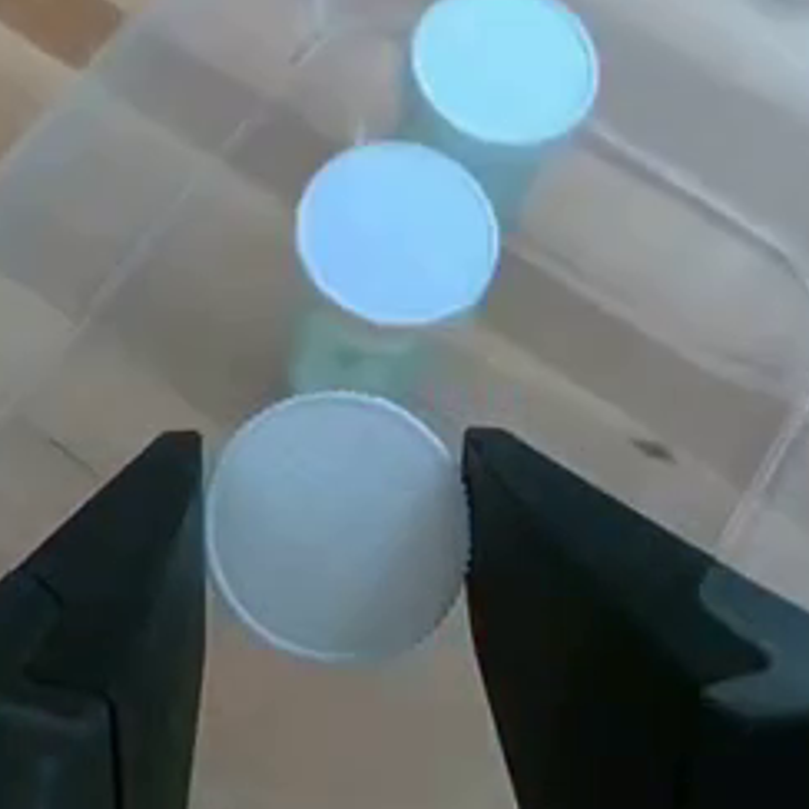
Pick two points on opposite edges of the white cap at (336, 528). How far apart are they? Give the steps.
Actual size ≈ 2.4 cm
Endpoints: (336, 392), (336, 661)
Apparent size = 661 - 392 = 269 px
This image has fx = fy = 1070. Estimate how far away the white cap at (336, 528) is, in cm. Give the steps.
Depth = focal length * actual size / apparent size = 1070 * 2.4 / 269 = 9.5 cm
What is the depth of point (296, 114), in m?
0.221
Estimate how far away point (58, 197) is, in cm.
21.1
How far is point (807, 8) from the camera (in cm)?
23.6
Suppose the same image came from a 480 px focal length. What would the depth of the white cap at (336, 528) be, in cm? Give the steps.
Depth = focal length * actual size / apparent size = 480 * 2.4 / 269 = 4.3 cm
